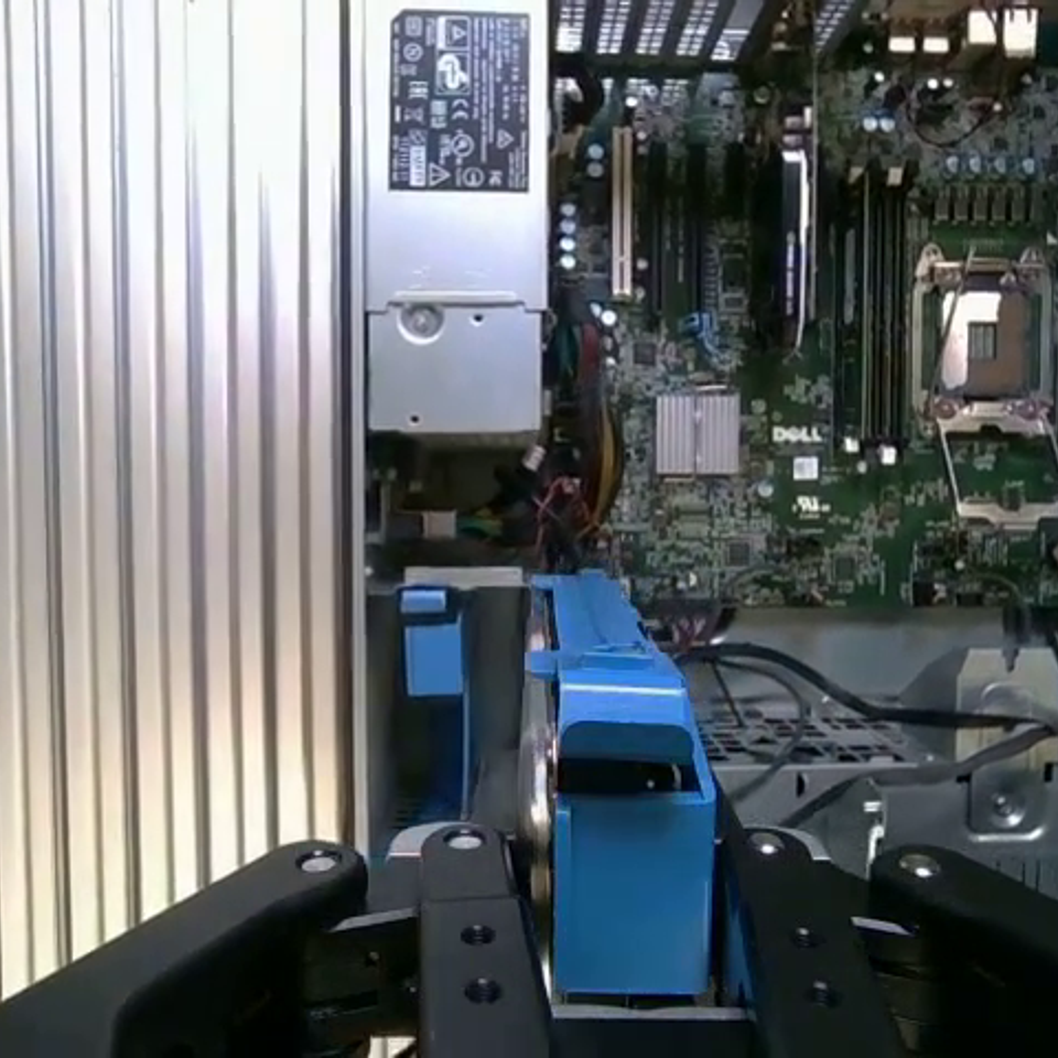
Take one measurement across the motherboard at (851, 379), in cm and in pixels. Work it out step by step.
Real span ≈ 29.4 cm
Opposite edges: (851, 51), (851, 605)
Apparent span = 605 − 51 = 554 px
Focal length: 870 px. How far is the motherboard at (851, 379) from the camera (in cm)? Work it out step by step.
Distance = focal length × real span ÷ apparent span = 870 × 29.4 ÷ 554 = 46.2 cm
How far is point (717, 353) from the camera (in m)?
0.463
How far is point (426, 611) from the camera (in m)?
0.329
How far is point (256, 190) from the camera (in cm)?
47.4
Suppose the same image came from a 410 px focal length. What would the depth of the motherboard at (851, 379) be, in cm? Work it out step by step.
Distance = focal length × real span ÷ apparent span = 410 × 29.4 ÷ 554 = 21.8 cm
